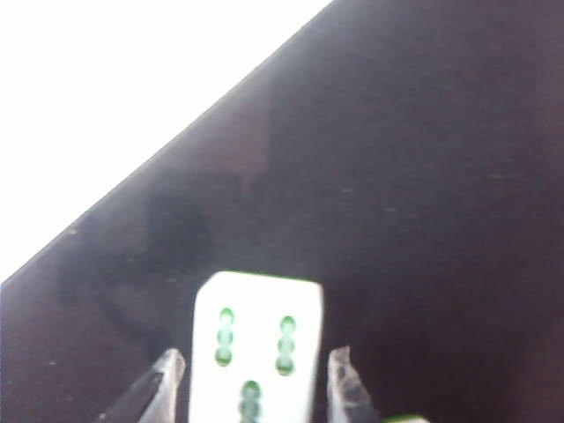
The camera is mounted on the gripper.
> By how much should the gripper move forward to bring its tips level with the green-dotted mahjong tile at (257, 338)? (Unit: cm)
1.3 cm
